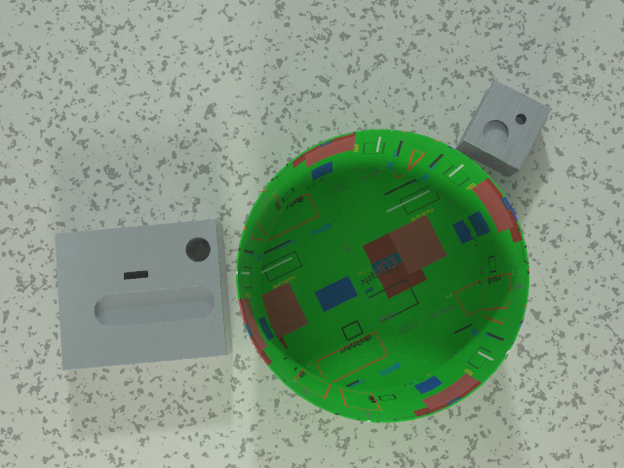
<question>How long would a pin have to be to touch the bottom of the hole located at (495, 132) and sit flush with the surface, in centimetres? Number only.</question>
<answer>0.6</answer>
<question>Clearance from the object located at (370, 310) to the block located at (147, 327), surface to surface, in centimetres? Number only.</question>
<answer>2.8</answer>
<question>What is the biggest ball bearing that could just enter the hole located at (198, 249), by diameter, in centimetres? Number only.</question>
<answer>2.3</answer>
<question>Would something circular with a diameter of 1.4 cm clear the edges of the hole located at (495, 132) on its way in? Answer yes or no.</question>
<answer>Yes</answer>
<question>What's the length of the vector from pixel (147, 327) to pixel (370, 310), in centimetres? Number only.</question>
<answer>21.7</answer>
